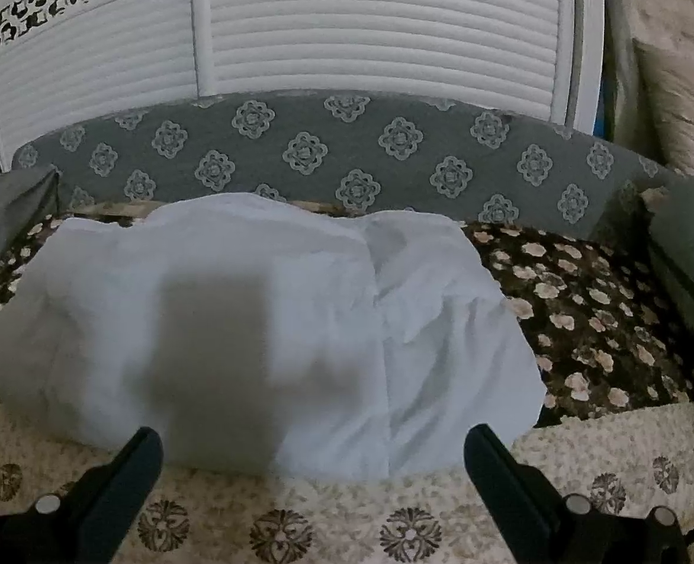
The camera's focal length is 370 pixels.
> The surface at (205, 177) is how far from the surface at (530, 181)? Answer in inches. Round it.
Just about 25 inches.
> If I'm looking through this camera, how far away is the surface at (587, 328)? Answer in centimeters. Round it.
About 43 centimeters.
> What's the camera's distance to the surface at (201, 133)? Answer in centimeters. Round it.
About 63 centimeters from the camera.
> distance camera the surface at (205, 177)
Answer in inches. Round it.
Approximately 26 inches.
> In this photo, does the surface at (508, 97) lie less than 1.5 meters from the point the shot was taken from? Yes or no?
Yes
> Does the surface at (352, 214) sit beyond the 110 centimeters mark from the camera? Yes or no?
No
